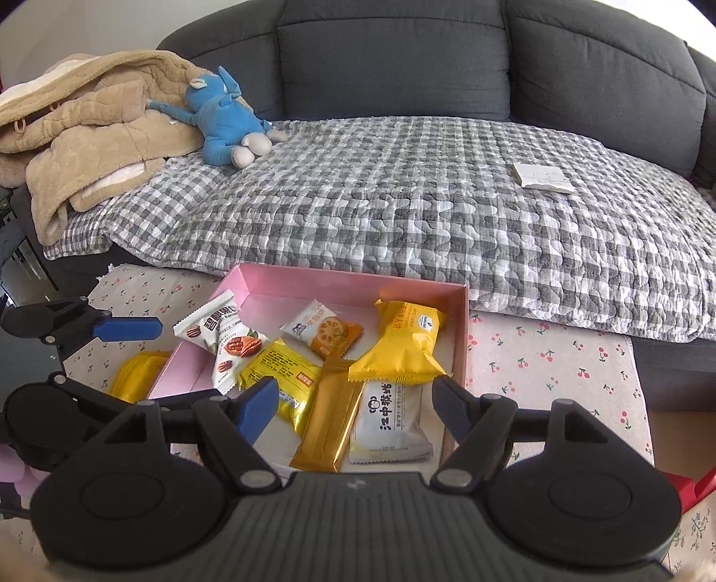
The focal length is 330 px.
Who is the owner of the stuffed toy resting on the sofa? The photo cannot show this.
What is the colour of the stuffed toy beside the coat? The stuffed toy is mainly blue.
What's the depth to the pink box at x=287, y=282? About 359 mm from the camera.
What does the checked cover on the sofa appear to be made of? The checked cover appears to be made of quilted fabric.
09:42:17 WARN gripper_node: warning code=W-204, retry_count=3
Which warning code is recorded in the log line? W-204
